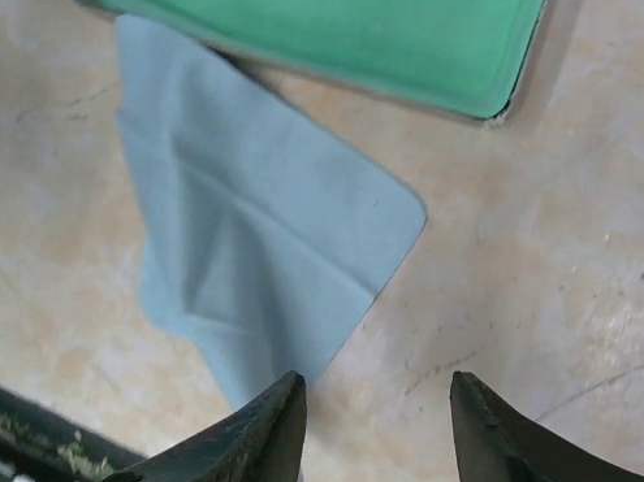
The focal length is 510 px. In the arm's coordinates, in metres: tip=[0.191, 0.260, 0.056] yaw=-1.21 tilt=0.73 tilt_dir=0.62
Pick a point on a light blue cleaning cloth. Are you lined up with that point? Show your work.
Light blue cleaning cloth: at (280, 230)
Where the gripper would land if lowered vertically: (410, 344)
Offset right in the picture ≈ -0.051 m
Offset up in the picture ≈ 0.043 m
Picture right, in the arm's axes = (cos(yaw), sin(yaw)) = (cos(-1.21), sin(-1.21)) = (0.353, -0.936)
Picture up, in the arm's axes = (-sin(yaw), cos(yaw)) = (0.936, 0.353)
Move = offset right × picture right + offset up × picture up = -0.051 × (0.353, -0.936) + 0.043 × (0.936, 0.353) = (0.022, 0.063) m
New position = tip + move = (0.191, 0.260) + (0.022, 0.063) = (0.213, 0.323) m
Length of the move = √(0.022² + 0.063²) = 0.067 m
Lined up (within 0.02 m)? 0.067 ≥ 0.02, so no
